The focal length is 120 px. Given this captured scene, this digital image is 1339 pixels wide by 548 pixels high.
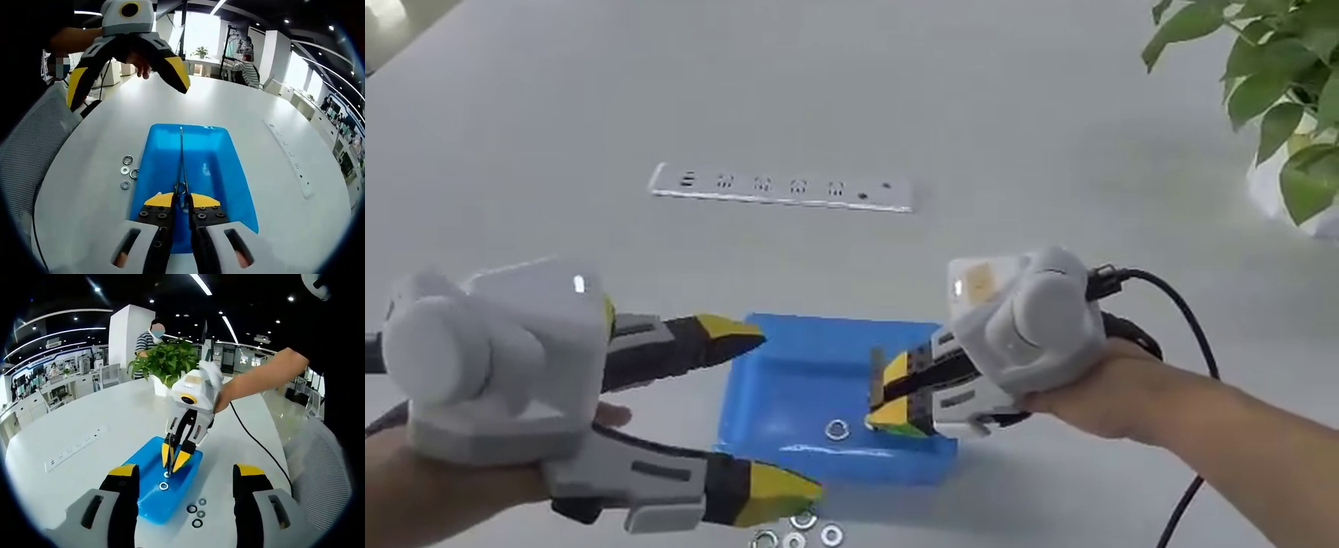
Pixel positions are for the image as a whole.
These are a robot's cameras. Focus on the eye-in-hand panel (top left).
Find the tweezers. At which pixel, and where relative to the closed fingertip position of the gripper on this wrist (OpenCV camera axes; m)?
(181, 153), offset (-0.008, -0.037, 0.081)

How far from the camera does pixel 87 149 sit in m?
0.193

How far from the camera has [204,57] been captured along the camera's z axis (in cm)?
248.2

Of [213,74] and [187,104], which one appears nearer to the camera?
[187,104]

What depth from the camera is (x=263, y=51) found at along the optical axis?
2.529 metres

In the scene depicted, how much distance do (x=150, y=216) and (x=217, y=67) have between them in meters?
2.251

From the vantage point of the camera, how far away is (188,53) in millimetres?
2635

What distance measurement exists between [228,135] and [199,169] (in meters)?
0.071

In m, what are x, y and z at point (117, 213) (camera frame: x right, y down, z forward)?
(-0.089, 0.099, 0.122)

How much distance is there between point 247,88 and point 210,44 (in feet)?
11.024

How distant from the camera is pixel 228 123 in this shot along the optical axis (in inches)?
11.82

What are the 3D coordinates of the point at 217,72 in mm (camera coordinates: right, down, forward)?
(791, -1560, 2405)

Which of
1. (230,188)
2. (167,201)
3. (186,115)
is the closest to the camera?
(167,201)

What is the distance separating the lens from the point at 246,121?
0.322 meters

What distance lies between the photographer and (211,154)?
21.0cm

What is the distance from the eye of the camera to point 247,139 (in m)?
0.260

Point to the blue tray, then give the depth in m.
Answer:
(165,149), 0.207 m

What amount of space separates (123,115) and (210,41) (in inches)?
154.11

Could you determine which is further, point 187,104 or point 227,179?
point 187,104
